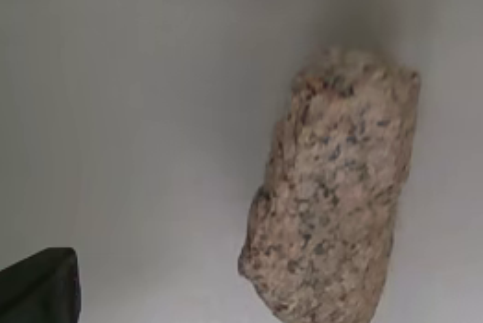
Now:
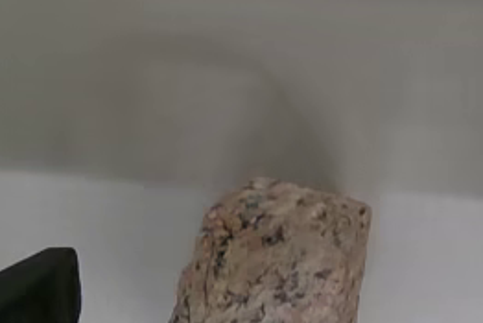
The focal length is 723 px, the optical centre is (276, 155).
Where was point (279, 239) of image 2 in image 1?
[351, 94]
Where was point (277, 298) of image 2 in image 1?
[349, 140]
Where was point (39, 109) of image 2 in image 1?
[148, 5]
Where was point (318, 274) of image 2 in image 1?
[379, 122]
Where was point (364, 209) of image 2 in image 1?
[415, 73]
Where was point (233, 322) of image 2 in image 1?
[316, 157]
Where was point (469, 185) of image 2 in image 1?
out of view
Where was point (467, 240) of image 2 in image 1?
out of view
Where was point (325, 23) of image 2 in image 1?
out of view
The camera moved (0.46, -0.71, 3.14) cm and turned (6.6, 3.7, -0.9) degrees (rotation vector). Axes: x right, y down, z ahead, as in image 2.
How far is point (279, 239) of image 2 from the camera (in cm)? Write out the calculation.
Match in image 1: (351, 94)
Lens distortion: small
Without the rotation = (351, 94) rotated by (-6.6, -3.7, 0.9) degrees = (304, 178)
Disparity in y = 178 − 239 = -61 px
Pixels from centre = 178 − 155 = 23 px
Depth = (focal length × move down − pixels from centre × move ahead) ÷ disparity = (723 × (-0.71) − 23 × 3.14) ÷ (-61) = (-513.33 − 72.22) ÷ (-61) = -585.55 ÷ (-61) = 9.6 cm
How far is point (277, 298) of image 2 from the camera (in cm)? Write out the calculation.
Match in image 1: (349, 140)
Lens distortion: small
Without the rotation = (349, 140) rotated by (-6.6, -3.7, 0.9) degrees = (302, 224)
Disparity in y = 224 − 298 = -74 px
Pixels from centre = 224 − 155 = 69 px
Depth = (focal length × move down − pixels from centre × move ahead) ÷ disparity = (723 × (-0.71) − 69 × 3.14) ÷ (-74) = (-513.33 − 216.66) ÷ (-74) = -729.99 ÷ (-74) = 9.9 cm
